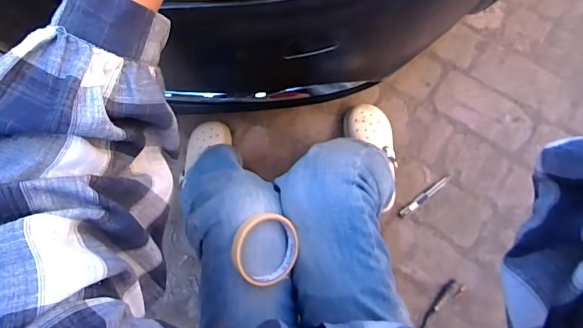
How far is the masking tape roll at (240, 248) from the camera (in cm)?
49.5
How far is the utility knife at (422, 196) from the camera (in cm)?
91.3
